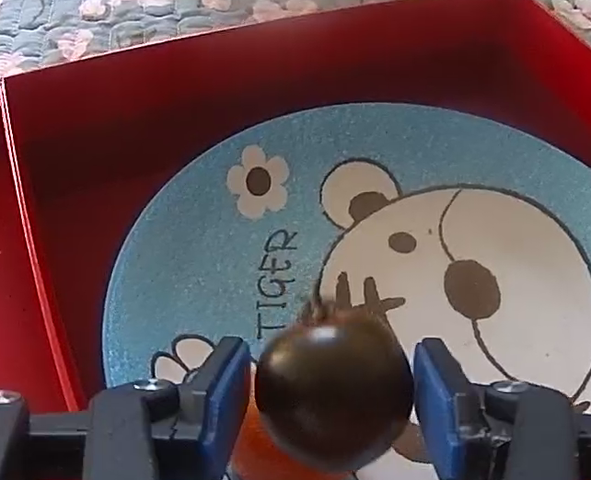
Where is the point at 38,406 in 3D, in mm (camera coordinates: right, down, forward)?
(-87, 57, 217)

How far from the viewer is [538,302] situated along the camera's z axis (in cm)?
25.3

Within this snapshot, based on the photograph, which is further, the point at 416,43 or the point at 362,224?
the point at 416,43

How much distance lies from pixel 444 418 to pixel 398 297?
0.469 feet

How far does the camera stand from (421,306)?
252 mm

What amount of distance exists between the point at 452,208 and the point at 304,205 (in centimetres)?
6.2

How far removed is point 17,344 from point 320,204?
130 millimetres

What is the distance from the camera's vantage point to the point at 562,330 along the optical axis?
245 millimetres

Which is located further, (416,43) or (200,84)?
(416,43)

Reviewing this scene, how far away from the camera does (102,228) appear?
0.266m

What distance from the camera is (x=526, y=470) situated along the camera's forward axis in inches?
3.07

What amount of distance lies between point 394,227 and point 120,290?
11.6 centimetres

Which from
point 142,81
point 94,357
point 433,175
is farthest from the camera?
point 433,175

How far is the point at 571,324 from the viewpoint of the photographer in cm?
24.6

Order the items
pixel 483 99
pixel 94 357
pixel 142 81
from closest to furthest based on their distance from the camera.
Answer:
1. pixel 94 357
2. pixel 142 81
3. pixel 483 99

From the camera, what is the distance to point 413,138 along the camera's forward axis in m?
0.282

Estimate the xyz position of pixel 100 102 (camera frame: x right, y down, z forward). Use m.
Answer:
(-0.075, -0.052, 0.255)

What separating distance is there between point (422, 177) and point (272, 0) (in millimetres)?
187

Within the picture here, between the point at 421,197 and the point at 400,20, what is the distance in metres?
0.079

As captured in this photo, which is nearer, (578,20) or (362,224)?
(362,224)

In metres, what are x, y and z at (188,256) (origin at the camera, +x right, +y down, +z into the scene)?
(-0.038, 0.006, 0.243)

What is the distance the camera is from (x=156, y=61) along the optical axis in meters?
0.254

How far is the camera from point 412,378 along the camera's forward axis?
0.142m
